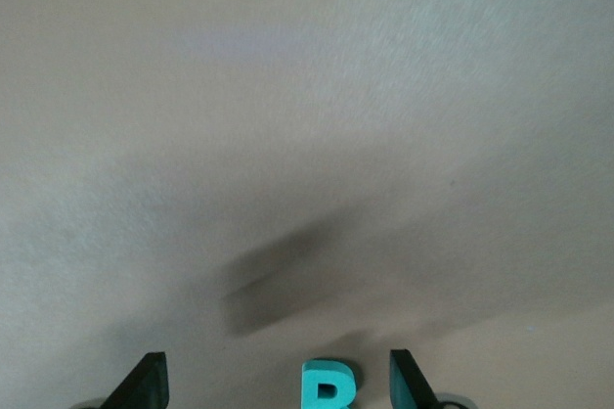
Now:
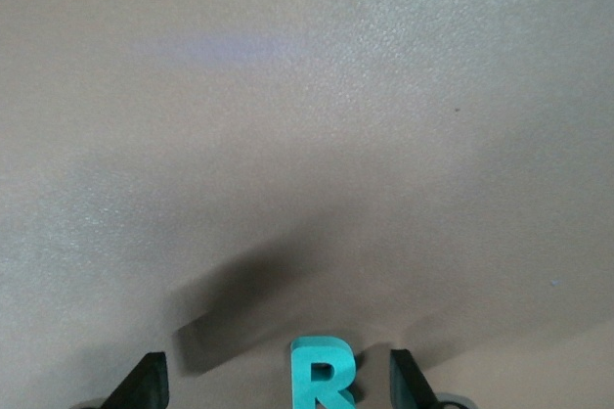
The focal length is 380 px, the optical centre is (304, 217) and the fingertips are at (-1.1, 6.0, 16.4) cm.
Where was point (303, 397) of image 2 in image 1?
out of view
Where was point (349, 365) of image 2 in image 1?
[350, 387]
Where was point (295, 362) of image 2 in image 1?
[305, 381]
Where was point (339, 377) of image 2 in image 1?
[341, 396]
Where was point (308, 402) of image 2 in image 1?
out of view
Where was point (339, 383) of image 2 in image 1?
[341, 401]
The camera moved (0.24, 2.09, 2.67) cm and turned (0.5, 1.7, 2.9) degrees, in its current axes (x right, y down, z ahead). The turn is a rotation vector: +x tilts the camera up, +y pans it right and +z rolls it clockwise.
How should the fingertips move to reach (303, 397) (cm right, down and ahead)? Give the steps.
Same point in image 1: out of view, so can't triangulate
Depth by eye ≈ 14.8 cm
Right of the camera = (x - centre x) × depth / focal length = (303 - 304) × 14.8 / 380 = 0.0 cm
Down from the camera = (y - centre y) × depth / focal length = (397 - 217) × 14.8 / 380 = 7.0 cm
From the fingertips = (right, down, depth) - fingertips = (0.0, 7.0, 14.8) - (-1.1, 6.0, 16.4) = (1.1, 1.0, -1.6) cm
Would closing now pinch that exact spot? yes
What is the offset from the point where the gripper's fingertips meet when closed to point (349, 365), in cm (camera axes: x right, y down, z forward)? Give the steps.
Same point in image 1: (350, 387)
Lens distortion: small
Without the rotation = (350, 387) rotated by (-0.5, -1.7, -2.9) degrees = (347, 388)
Disparity in y = 388 - 365 = 23 px
Pixels from centre = 388 - 217 = 171 px
Depth = (focal length × move down - pixels from centre × move ahead) / disparity = (380 × 2.09 - 171 × 2.67) / 23 = (794.2 - 456.57) / 23 = 337.63 / 23 = 14.7 cm
Right of the camera = (x - centre x) × depth / focal length = (349 - 304) × 14.7 / 380 = 1.7 cm
Down from the camera = (y - centre y) × depth / focal length = (365 - 217) × 14.7 / 380 = 5.7 cm
From the fingertips = (right, down, depth) - fingertips = (1.7, 5.7, 14.7) - (-1.1, 6.0, 16.4) = (2.8, -0.3, -1.7) cm
Would closing now pinch that exact spot? maybe
